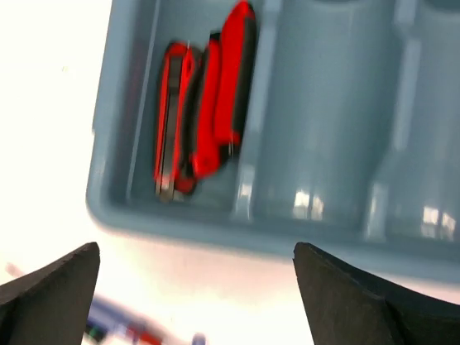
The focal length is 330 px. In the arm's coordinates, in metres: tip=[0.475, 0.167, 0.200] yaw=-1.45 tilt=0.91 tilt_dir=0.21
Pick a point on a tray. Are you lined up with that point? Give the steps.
Tray: pixel (347, 165)
Going straight down, the gripper lands at: (213, 238)
Gap right in the image ~ 0.132 m
Gap up in the image ~ 0.068 m
Image right, in the arm's axes = (cos(yaw), sin(yaw)) = (cos(-1.45), sin(-1.45)) = (0.121, -0.993)
Image up, in the arm's axes = (-sin(yaw), cos(yaw)) = (0.993, 0.121)
Move = gap right * image right + gap up * image up = 0.132 * (0.121, -0.993) + 0.068 * (0.993, 0.121) = (0.083, -0.123) m
Goal = tip + move = (0.475, 0.167) + (0.083, -0.123) = (0.558, 0.044) m
Length of the move = sqrt(0.083**2 + (-0.123)**2) = 0.148 m
Lined up (within 0.02 m)? 0.148 >= 0.02, so no
